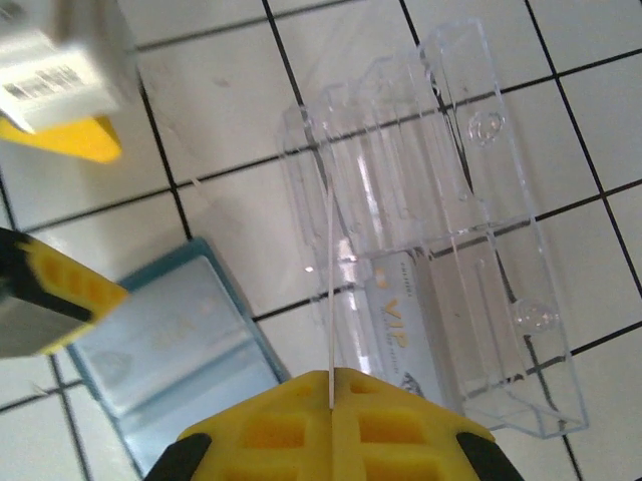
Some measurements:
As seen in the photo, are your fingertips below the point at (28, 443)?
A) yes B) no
B)

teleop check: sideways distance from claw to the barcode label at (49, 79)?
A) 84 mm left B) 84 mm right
A)

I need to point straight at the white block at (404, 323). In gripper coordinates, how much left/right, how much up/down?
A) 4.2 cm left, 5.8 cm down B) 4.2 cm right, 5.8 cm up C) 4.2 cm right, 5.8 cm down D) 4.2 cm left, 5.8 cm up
C)

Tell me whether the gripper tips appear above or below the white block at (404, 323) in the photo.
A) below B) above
A)

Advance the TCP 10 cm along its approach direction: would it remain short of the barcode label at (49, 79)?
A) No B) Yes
A)

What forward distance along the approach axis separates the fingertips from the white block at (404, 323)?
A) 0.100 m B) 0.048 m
A)

